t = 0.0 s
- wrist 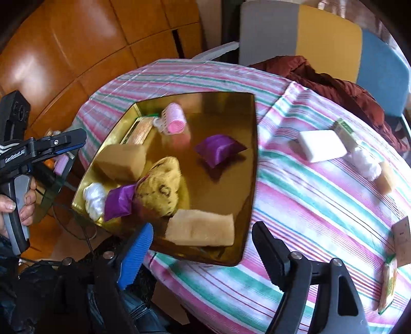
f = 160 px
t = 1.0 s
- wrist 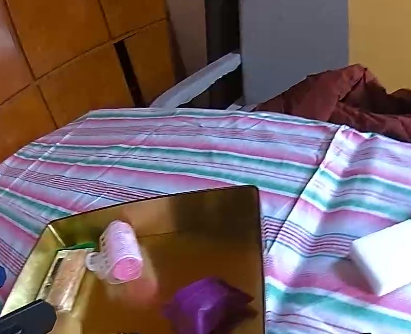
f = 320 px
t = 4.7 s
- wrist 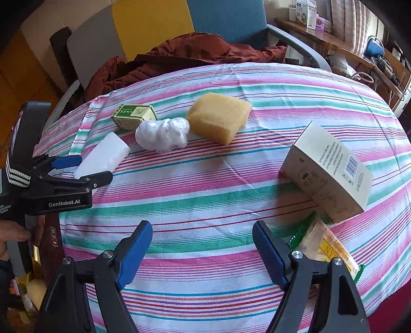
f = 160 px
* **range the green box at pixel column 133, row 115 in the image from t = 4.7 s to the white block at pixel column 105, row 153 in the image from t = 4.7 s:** 69 mm.
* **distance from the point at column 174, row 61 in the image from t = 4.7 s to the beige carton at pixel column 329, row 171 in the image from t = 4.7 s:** 413 mm.
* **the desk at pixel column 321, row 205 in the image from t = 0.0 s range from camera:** 180 mm.
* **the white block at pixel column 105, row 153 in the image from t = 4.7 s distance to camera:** 192 mm.
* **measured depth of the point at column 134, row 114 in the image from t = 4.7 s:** 201 mm.
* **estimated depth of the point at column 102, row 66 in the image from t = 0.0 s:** 613 mm.
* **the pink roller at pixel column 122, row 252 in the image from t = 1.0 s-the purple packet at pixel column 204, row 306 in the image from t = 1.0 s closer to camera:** The purple packet.
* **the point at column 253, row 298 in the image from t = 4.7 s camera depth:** 114 mm.
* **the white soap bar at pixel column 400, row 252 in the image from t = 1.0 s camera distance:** 233 mm.
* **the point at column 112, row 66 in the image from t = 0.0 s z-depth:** 664 mm.
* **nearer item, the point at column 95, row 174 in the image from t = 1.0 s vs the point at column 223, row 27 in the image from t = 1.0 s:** The point at column 95, row 174 in the image from t = 1.0 s.
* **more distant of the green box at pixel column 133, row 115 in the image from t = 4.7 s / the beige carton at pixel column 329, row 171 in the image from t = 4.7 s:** The green box.
